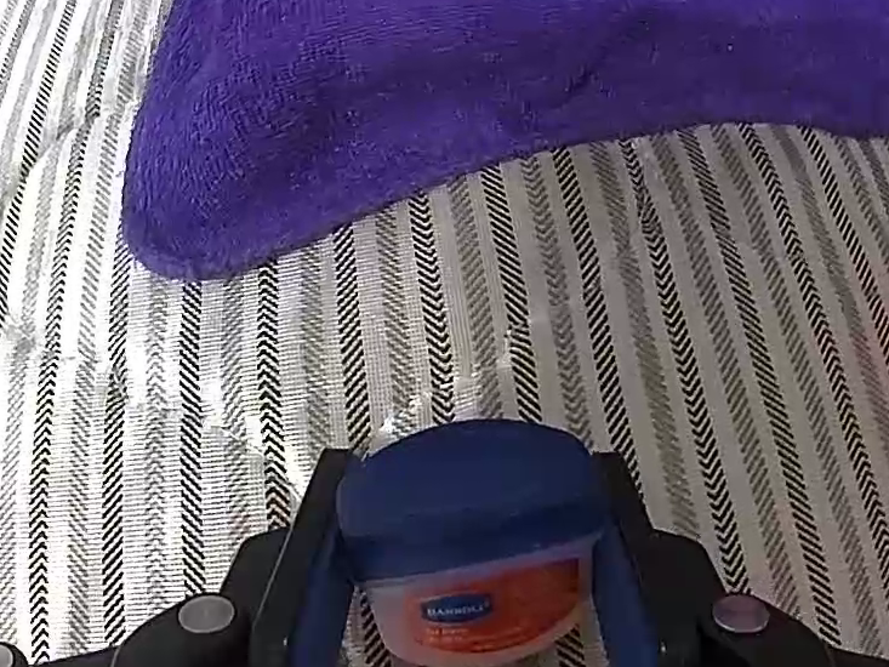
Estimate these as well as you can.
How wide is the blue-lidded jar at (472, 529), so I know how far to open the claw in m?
0.036

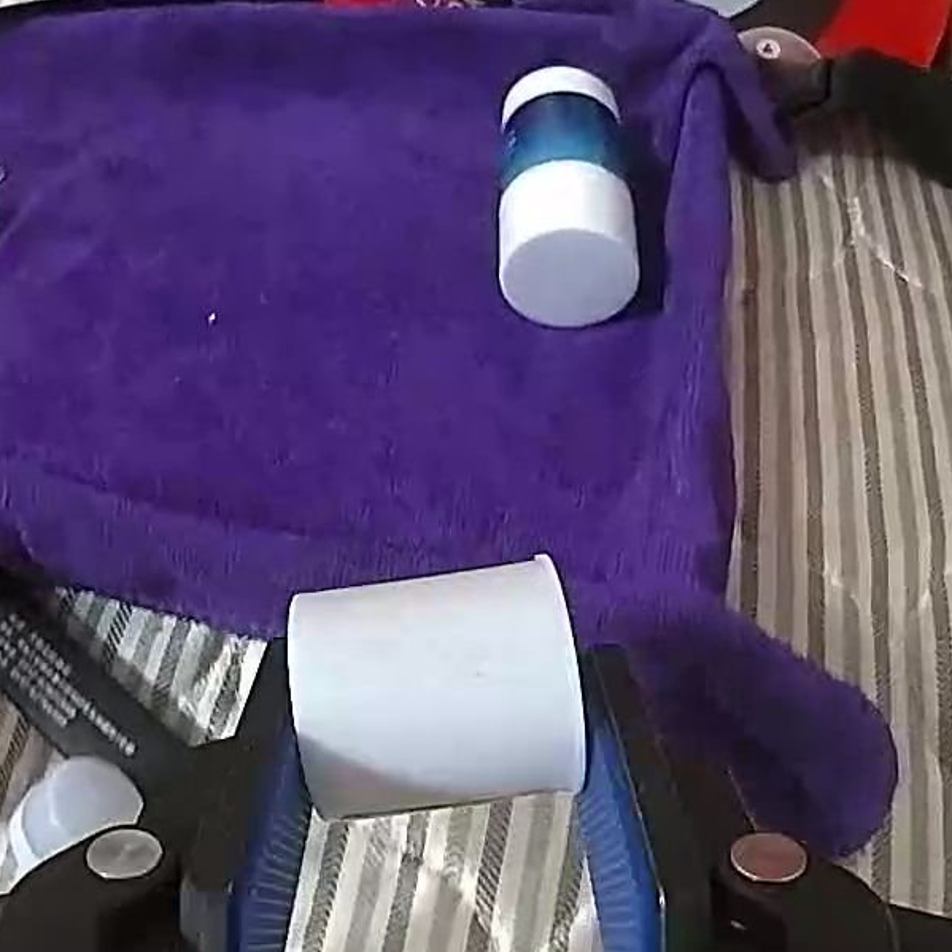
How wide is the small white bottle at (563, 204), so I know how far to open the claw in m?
0.033

